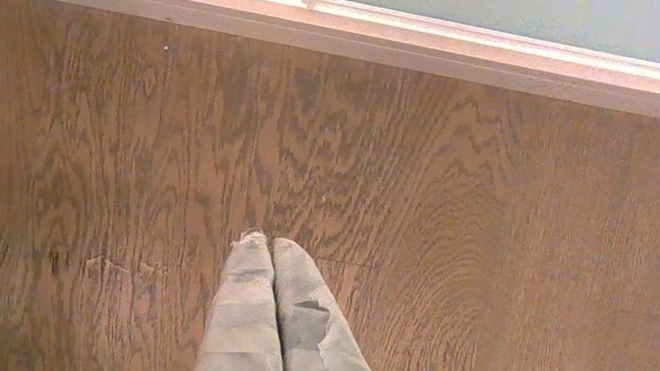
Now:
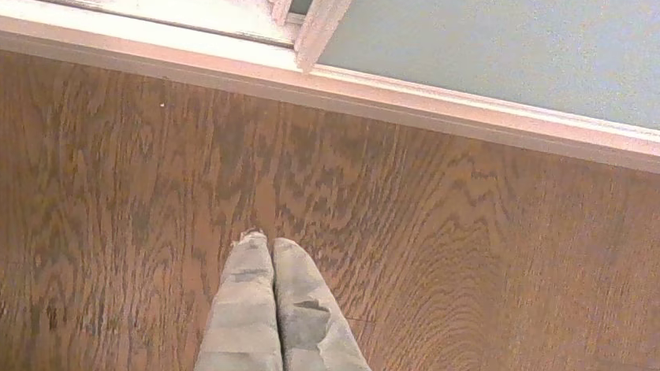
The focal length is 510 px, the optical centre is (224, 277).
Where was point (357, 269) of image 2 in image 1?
[361, 214]
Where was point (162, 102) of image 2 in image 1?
[165, 44]
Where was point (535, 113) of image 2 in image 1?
[541, 47]
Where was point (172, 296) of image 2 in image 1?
[175, 240]
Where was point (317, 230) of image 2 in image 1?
[321, 174]
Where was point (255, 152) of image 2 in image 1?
[259, 95]
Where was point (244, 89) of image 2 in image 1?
[247, 30]
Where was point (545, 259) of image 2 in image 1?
[549, 205]
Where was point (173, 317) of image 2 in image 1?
[177, 262]
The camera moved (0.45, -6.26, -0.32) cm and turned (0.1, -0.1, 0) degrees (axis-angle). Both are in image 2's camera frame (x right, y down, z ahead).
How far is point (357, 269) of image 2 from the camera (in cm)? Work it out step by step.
Match in image 1: (361, 214)
Lens distortion: small
Without the rotation = (361, 214) rotated by (-0.1, 0.1, 0) degrees = (362, 215)
Disparity in y = 215 - 269 = -54 px
Pixels from centre = 215 - 277 = -62 px
Depth = (focal length * move down - pixels from centre * move ahead) / disparity = (510 * (-6.26) - (-62) * (-0.32)) / (-54) = (-3192.6 - 19.84) / (-54) = -3212.44 / (-54) = 59.5 cm
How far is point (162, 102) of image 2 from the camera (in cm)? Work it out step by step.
Match in image 1: (165, 44)
Lens distortion: small
Without the rotation = (165, 44) rotated by (-0.1, 0.1, 0) degrees = (166, 45)
Disparity in y = 45 - 102 = -57 px
Pixels from centre = 45 - 277 = -232 px
Depth = (focal length * move down - pixels from centre * move ahead) / disparity = (510 * (-6.26) - (-232) * (-0.32)) / (-57) = (-3192.6 - 74.24) / (-57) = -3266.84 / (-57) = 57.3 cm
